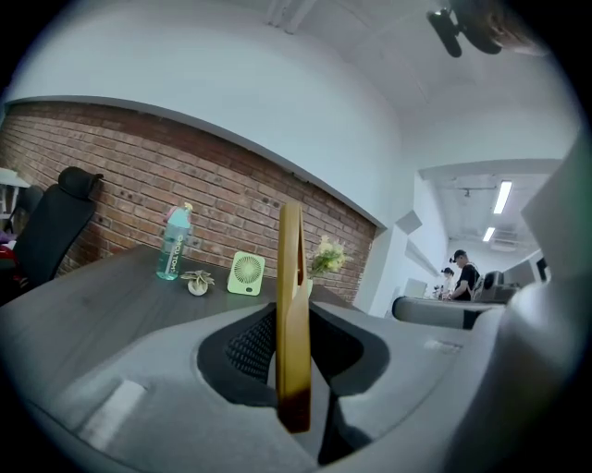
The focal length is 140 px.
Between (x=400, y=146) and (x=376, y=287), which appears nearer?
(x=376, y=287)

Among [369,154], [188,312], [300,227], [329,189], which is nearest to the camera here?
[300,227]

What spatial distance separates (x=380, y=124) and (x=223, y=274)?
1.937 metres

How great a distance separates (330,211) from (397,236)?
801 millimetres

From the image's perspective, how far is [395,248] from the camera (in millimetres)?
1206

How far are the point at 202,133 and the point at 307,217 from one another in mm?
825

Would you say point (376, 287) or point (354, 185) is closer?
point (354, 185)

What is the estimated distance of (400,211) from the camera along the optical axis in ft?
3.697

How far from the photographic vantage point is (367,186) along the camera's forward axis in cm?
101.9

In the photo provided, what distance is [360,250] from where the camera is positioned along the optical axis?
1.237 m

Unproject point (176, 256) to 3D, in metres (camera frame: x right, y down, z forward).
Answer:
(-0.397, 0.073, 0.384)

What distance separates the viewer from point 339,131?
84.7 centimetres

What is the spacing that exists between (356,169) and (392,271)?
3.435 ft

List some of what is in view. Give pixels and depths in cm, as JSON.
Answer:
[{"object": "calculator", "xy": [290, 304], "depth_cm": 8.6}]

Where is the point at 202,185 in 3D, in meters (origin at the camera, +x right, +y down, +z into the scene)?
(-0.482, -0.260, 0.630)

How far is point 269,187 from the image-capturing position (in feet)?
2.634

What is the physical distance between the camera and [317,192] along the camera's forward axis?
3.158 feet

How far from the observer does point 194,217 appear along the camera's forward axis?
2.068 ft
